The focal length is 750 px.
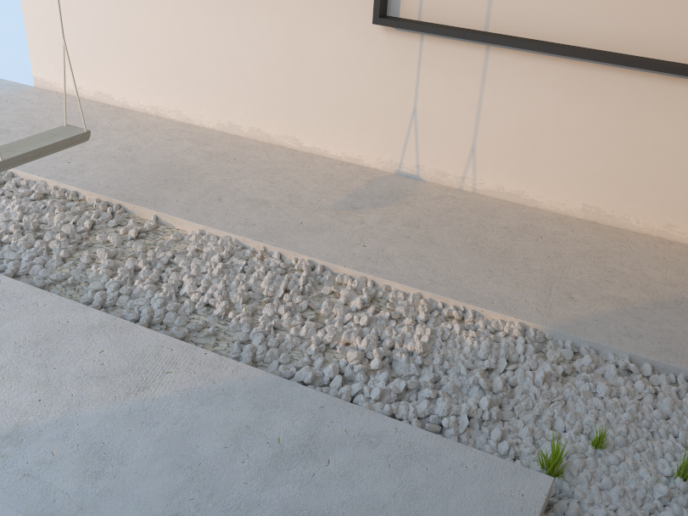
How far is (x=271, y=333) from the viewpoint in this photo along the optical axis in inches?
105

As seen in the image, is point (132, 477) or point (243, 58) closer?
point (132, 477)

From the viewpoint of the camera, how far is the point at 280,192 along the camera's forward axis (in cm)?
371

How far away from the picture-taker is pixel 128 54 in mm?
4560

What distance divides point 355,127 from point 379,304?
1.41m

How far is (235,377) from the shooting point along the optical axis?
2266mm

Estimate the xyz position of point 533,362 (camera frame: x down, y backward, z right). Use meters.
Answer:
(0.36, -2.55, 0.65)

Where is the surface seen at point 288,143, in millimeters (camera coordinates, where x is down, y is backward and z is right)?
(-642, -4261, -308)

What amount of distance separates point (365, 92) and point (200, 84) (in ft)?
3.46

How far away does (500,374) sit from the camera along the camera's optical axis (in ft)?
8.31

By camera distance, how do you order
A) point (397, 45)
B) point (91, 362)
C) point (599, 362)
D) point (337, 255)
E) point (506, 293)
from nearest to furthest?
1. point (91, 362)
2. point (599, 362)
3. point (506, 293)
4. point (337, 255)
5. point (397, 45)

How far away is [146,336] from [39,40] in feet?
10.4

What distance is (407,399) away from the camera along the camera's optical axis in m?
2.37

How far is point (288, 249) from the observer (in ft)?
10.4

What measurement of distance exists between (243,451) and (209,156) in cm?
240

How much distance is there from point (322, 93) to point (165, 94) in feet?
3.55

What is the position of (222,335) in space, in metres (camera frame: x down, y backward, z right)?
(0.28, -2.66, -0.43)

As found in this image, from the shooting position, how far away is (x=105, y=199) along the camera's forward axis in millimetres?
3555

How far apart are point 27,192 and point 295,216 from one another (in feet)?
4.25

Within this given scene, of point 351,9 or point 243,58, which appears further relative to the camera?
point 243,58

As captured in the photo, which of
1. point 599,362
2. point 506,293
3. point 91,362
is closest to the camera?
point 91,362

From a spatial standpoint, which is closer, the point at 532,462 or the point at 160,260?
the point at 532,462

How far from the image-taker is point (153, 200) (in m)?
3.53
